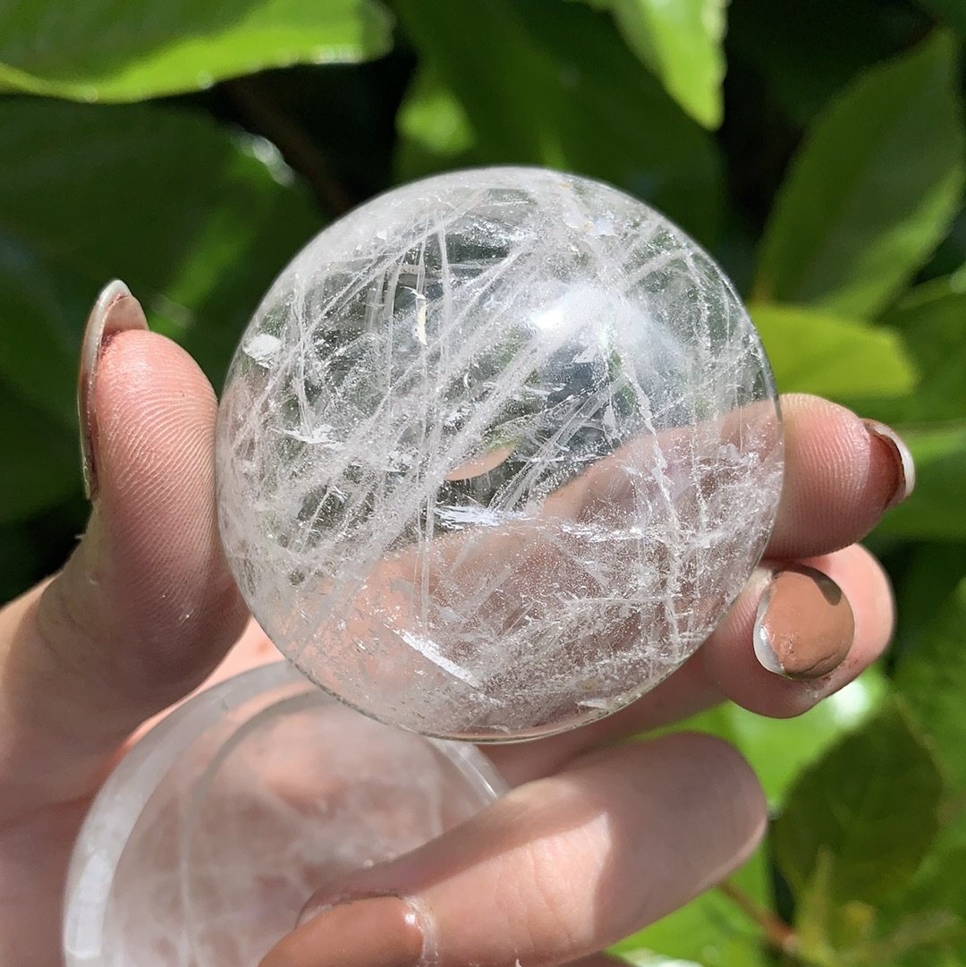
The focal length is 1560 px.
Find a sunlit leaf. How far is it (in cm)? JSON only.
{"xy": [862, 813], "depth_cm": 20.9}
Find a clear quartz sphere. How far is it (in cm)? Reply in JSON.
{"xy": [496, 453], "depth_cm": 14.2}
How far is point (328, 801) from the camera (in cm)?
19.6
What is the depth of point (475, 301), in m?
0.146
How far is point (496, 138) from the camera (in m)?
0.233
